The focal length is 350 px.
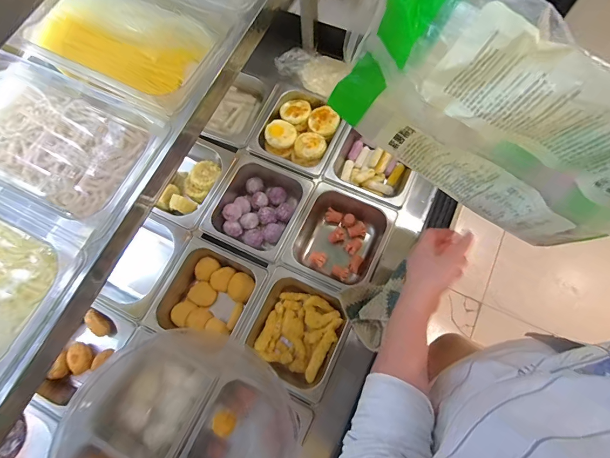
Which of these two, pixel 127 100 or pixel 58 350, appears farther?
pixel 58 350

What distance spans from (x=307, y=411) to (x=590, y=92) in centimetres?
50.7

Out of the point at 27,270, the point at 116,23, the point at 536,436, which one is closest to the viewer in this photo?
the point at 536,436

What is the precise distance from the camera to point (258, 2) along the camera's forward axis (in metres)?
0.472

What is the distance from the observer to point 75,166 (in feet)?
1.473

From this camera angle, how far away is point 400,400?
362 millimetres

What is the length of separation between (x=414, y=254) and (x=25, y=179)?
507 mm

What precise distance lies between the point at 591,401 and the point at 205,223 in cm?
56.0

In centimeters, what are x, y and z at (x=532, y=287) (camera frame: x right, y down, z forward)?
(81.8, 21.1, 127.0)

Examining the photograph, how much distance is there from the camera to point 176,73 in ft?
1.578

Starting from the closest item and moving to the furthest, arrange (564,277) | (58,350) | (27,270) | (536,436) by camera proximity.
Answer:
(536,436) → (27,270) → (58,350) → (564,277)

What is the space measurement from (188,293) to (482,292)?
3.598 ft

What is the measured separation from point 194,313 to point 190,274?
78 millimetres

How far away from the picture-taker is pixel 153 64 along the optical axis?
49.5cm

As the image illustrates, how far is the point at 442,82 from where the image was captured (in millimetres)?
327

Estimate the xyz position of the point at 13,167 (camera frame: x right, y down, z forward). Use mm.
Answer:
(-373, -78, 452)

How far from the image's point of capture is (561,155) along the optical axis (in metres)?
0.332

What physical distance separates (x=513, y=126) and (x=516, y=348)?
252mm

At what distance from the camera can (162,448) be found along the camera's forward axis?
0.544m

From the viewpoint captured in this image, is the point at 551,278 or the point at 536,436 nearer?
the point at 536,436

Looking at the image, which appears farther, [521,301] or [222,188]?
[521,301]

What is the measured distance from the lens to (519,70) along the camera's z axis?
0.298 meters

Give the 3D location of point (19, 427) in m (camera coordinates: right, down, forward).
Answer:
(-0.482, 0.335, 0.596)
